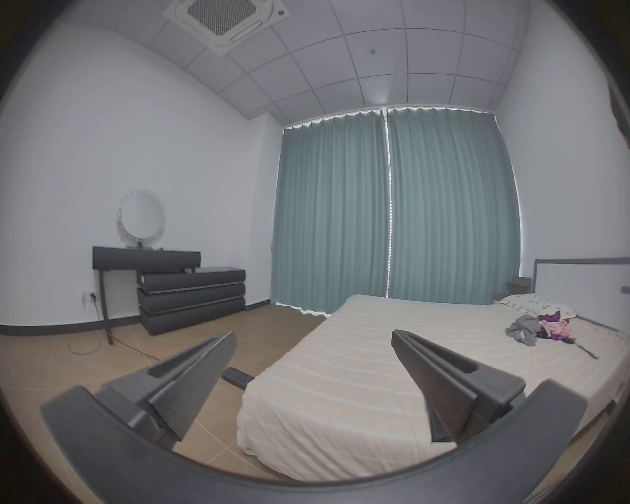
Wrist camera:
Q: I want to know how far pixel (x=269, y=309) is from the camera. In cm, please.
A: around 226.4 centimetres
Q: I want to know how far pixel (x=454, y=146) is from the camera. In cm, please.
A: around 151.6 centimetres
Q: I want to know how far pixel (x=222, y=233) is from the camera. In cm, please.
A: around 208.9 centimetres
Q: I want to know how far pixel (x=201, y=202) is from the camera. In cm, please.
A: around 176.4 centimetres
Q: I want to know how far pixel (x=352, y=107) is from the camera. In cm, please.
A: around 197.1 centimetres
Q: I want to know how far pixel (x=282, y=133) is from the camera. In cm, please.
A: around 249.1 centimetres
